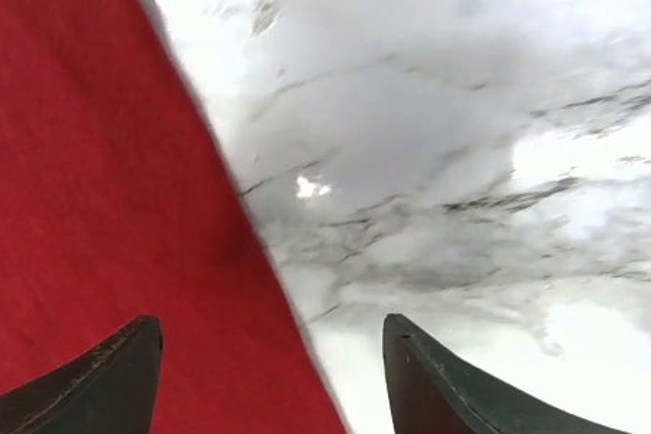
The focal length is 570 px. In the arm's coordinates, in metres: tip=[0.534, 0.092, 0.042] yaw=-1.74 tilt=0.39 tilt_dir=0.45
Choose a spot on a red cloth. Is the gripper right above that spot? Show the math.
Red cloth: pixel (32, 196)
Where the gripper would land: (288, 281)
Error right in the image ≈ -0.074 m
Error up in the image ≈ 0.024 m
Image right, in the arm's axes = (cos(yaw), sin(yaw)) = (cos(-1.74), sin(-1.74)) = (-0.168, -0.986)
Image up, in the arm's axes = (-sin(yaw), cos(yaw)) = (0.986, -0.168)
Move = error right * image right + error up * image up = -0.074 * (-0.168, -0.986) + 0.024 * (0.986, -0.168) = (0.036, 0.069) m
New position = tip + move = (0.534, 0.092) + (0.036, 0.069) = (0.570, 0.161) m
Distance to move = sqrt(0.036^2 + 0.069^2) = 0.078 m
Lined up (within 0.02 m)? 0.078 >= 0.02, so no
